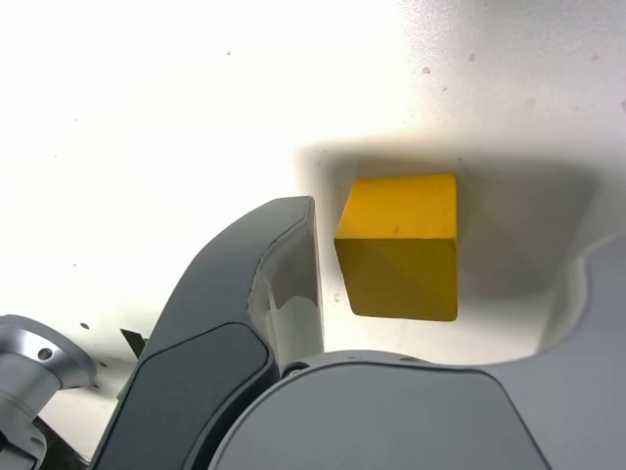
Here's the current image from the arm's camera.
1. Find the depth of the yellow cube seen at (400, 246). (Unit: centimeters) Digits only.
11.9
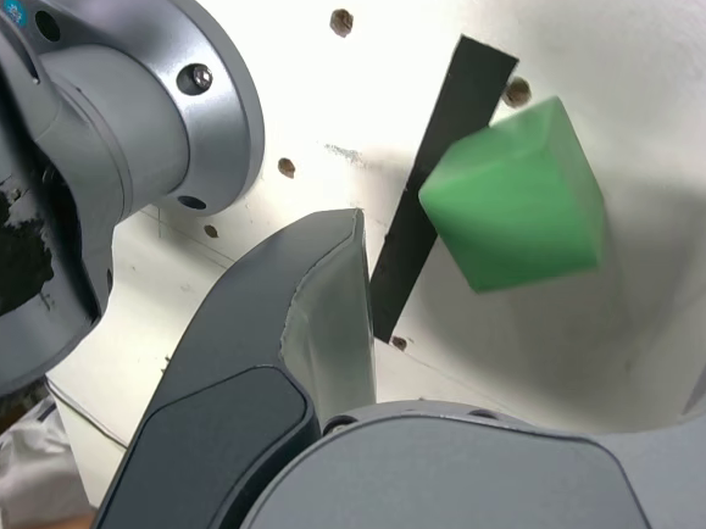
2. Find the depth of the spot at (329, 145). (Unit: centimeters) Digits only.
19.3
